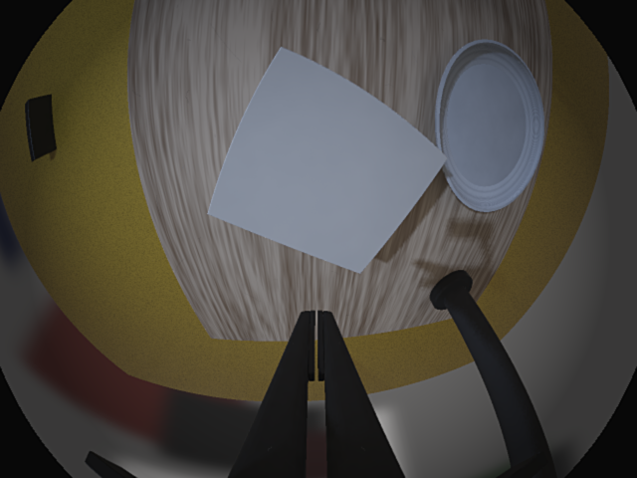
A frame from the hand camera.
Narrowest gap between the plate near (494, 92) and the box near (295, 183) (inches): 0.5
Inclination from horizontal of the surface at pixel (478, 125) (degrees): 0
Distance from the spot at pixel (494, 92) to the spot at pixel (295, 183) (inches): 10.8
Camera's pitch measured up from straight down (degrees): 34
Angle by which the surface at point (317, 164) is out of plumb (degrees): 90
